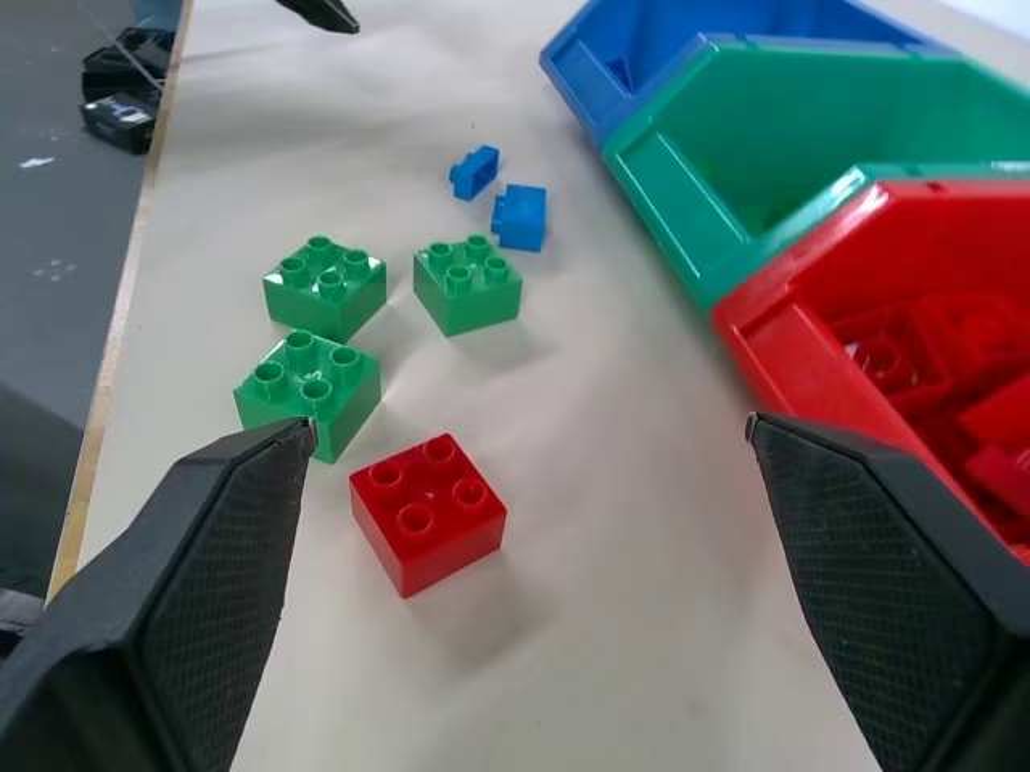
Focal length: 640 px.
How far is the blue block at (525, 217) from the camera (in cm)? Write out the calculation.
True span: about 2.5 cm
Endpoints: (492, 214), (545, 220)
Apparent span = sqrt((545 - 492)^2 + (220 - 214)^2) = 53 px
Depth = focal length * true span / apparent span = 640 * 2.5 / 53 = 30.2 cm
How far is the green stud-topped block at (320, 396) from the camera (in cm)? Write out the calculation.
True span: about 3.8 cm
Endpoints: (254, 368), (368, 417)
Apparent span = sqrt((368 - 254)^2 + (417 - 368)^2) = 124 px
Depth = focal length * true span / apparent span = 640 * 3.8 / 124 = 19.6 cm
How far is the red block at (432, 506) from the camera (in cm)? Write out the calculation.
True span: about 3.5 cm
Endpoints: (370, 541), (483, 479)
Apparent span = sqrt((483 - 370)^2 + (541 - 479)^2) = 129 px
Depth = focal length * true span / apparent span = 640 * 3.5 / 129 = 17.4 cm
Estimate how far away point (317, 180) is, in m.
0.313
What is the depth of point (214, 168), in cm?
30.9
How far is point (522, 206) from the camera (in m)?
0.287
